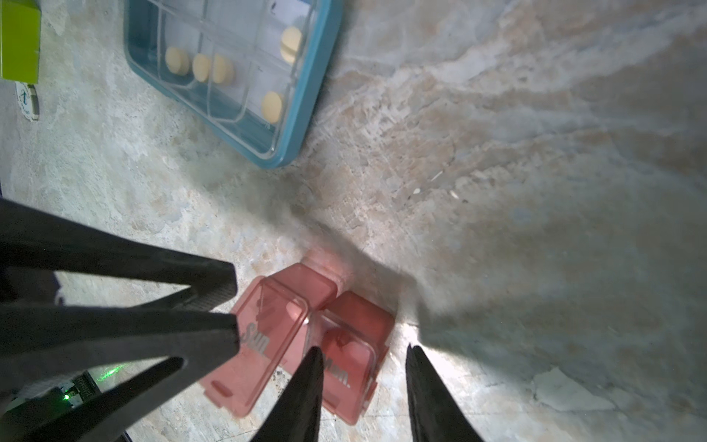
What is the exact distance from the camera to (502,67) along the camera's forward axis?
0.244 ft

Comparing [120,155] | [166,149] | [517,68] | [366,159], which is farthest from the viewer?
[120,155]

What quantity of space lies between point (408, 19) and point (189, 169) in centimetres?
14.1

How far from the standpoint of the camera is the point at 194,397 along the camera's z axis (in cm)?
20.1

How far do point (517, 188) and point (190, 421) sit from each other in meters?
0.289

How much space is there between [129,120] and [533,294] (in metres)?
0.248

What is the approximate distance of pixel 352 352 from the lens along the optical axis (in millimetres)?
89

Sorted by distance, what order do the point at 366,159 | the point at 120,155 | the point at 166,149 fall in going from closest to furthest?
the point at 366,159
the point at 166,149
the point at 120,155

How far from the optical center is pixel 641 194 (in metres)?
0.067

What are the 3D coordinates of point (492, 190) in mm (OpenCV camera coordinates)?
(44, -9, 81)

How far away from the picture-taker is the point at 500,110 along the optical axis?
77 mm

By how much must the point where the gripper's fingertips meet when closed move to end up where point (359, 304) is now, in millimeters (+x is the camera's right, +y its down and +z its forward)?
(0, -18, 8)

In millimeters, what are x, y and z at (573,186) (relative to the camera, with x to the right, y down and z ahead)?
(63, -9, 72)

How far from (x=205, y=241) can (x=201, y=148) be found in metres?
0.053

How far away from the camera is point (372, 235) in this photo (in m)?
0.103

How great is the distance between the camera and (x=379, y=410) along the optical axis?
119mm

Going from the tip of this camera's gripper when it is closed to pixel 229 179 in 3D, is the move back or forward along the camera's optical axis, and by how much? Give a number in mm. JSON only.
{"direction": "forward", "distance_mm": 40}

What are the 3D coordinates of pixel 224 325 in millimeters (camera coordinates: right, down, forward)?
(-43, 32, 79)

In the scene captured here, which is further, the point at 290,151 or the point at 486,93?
the point at 290,151

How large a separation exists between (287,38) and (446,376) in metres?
0.136

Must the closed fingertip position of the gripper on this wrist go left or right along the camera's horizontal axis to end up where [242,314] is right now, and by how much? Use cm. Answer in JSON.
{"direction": "left", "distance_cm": 4.7}

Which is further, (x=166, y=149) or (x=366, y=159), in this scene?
(x=166, y=149)

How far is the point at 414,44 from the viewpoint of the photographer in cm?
8.3

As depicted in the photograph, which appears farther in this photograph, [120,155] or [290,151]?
[120,155]

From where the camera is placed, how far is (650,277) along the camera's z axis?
0.226 ft

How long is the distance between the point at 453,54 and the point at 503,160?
0.035m

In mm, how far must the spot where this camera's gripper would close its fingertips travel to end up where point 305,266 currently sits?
44
